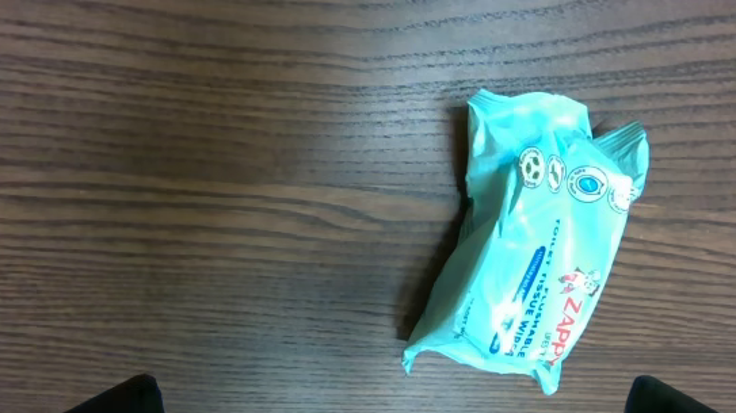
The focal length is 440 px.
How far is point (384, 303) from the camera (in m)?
0.204
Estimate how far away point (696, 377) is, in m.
0.236
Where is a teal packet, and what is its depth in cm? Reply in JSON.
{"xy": [556, 182], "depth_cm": 15.9}
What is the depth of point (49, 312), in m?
0.190
